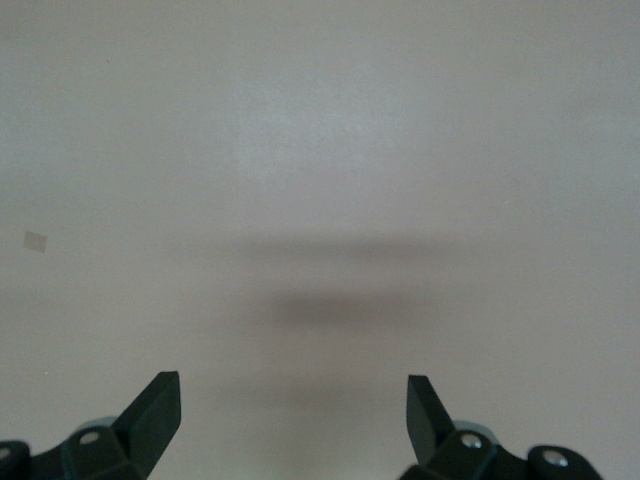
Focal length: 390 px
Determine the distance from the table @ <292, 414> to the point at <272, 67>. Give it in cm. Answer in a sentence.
The distance of the table @ <292, 414> from the point at <272, 67> is about 48.3 centimeters.
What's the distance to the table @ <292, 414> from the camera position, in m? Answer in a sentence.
In this image, the depth of the table @ <292, 414> is roughly 0.567 meters.
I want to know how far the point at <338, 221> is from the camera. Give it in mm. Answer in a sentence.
In this image, the depth of the point at <338, 221> is roughly 522 millimeters.
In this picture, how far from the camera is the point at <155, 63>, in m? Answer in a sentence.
The distance from the camera to the point at <155, 63> is 0.489 meters.
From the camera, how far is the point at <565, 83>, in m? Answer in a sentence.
In camera coordinates, the point at <565, 83> has a depth of 0.494 meters.
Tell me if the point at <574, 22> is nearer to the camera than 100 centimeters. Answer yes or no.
Yes
